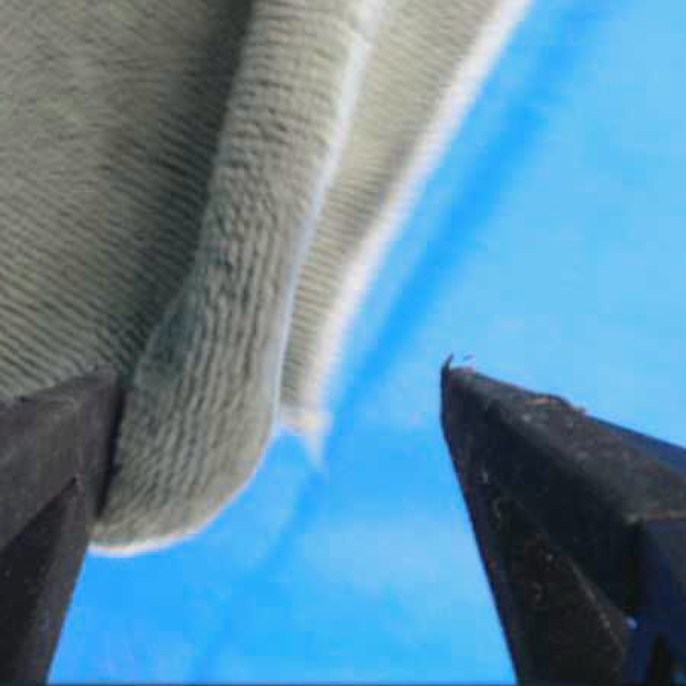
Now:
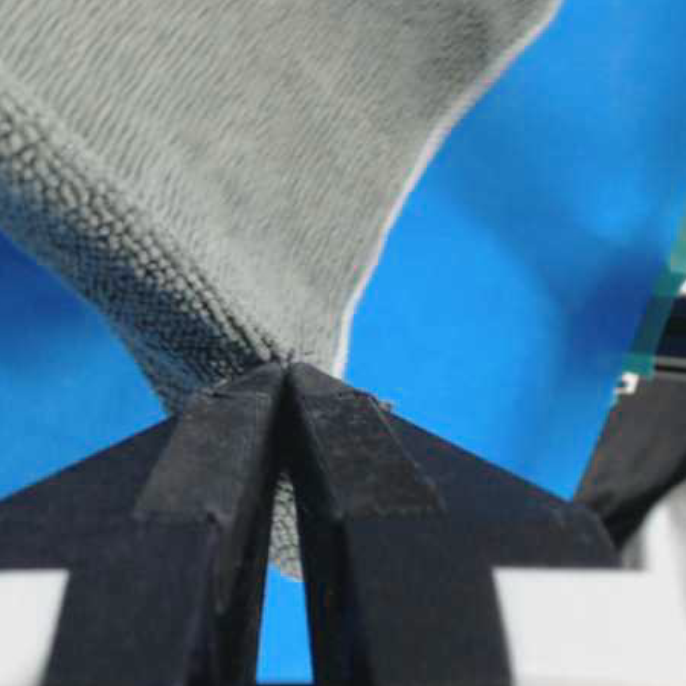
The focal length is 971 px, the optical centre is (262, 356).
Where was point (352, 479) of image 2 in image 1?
on the gripper
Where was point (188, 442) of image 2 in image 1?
on the gripper
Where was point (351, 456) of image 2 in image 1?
on the gripper
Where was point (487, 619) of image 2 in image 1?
on the gripper
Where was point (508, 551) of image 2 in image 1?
on the gripper
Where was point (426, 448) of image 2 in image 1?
on the gripper
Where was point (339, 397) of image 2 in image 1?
on the gripper
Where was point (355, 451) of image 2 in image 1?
on the gripper
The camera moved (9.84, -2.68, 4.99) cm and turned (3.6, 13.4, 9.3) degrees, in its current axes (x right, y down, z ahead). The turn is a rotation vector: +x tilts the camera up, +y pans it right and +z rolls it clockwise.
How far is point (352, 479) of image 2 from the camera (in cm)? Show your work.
Match in image 1: it moves with the camera, so can't triangulate
Estimated depth ≈ 9.4 cm
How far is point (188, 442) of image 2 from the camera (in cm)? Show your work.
Match in image 1: it moves with the camera, so can't triangulate
Estimated depth ≈ 10.6 cm
